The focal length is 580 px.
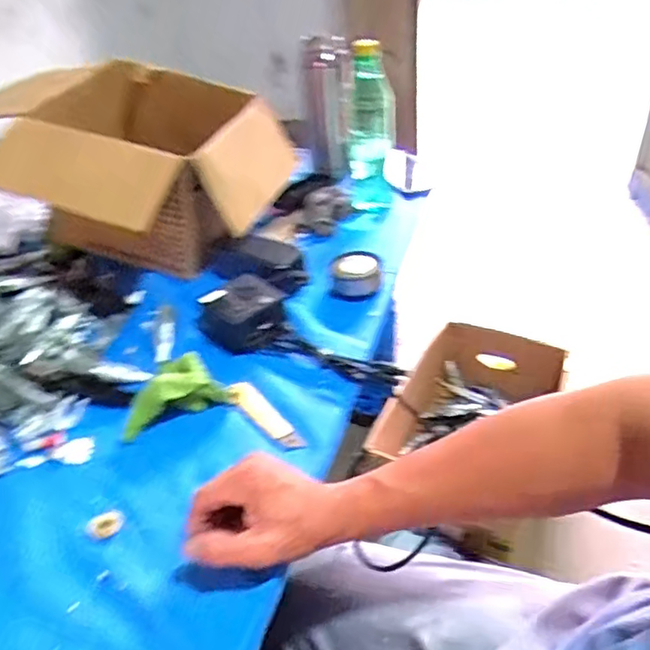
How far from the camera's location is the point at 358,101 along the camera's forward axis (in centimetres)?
81.4

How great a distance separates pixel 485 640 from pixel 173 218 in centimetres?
56.1

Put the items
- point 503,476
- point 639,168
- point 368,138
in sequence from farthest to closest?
point 639,168, point 368,138, point 503,476

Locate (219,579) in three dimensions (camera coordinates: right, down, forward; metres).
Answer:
(-0.081, 0.196, 0.447)

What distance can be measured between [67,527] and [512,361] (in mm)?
1037

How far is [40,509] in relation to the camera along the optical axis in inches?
19.76

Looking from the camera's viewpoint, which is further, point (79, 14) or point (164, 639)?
point (79, 14)

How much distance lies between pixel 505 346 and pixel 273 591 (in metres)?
0.964

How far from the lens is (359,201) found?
868 millimetres

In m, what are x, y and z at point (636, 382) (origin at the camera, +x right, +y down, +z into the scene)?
(0.202, 0.038, 0.375)

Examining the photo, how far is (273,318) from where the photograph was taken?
64.4 centimetres

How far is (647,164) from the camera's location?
5.729ft

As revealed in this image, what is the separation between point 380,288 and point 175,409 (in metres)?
0.286

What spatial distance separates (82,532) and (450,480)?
0.305m

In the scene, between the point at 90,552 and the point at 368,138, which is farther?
the point at 368,138

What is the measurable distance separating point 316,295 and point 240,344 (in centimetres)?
12.2

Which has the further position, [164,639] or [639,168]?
[639,168]

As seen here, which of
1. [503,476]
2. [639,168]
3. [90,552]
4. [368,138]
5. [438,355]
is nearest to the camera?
[503,476]

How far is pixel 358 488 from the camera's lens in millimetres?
438

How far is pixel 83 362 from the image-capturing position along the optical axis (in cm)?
61.7

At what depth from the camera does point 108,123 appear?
33.32 inches

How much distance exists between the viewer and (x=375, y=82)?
2.515ft

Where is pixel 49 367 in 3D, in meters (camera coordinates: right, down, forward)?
(-0.292, 0.046, 0.619)
